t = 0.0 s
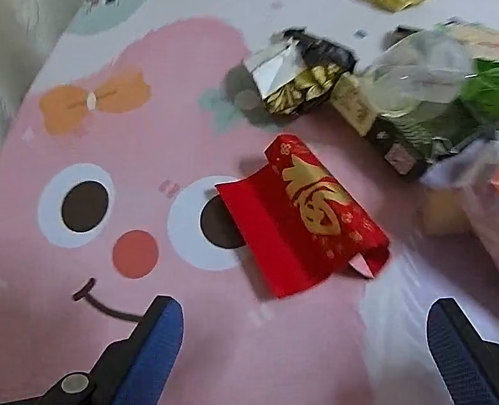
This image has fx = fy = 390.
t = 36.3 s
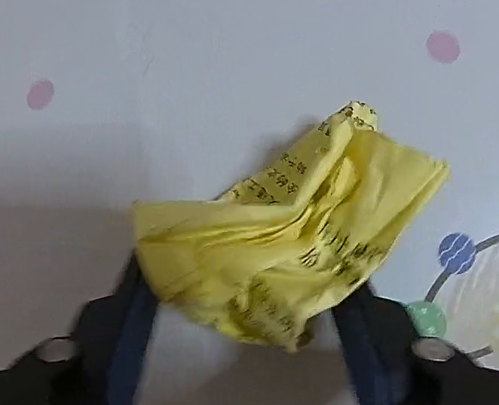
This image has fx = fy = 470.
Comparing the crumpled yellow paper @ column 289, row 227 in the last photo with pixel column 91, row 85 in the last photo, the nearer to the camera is the crumpled yellow paper @ column 289, row 227 in the last photo.
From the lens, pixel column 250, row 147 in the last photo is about 14 cm away.
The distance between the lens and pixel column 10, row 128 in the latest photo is 16 cm.
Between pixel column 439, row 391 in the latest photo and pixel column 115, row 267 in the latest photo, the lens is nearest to pixel column 439, row 391 in the latest photo.
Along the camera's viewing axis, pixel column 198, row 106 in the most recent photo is 15 cm out.
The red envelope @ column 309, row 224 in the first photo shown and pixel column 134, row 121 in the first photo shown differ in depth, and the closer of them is the red envelope @ column 309, row 224 in the first photo shown.
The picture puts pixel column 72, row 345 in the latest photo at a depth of 8 cm.
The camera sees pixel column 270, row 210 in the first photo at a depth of 26 cm.
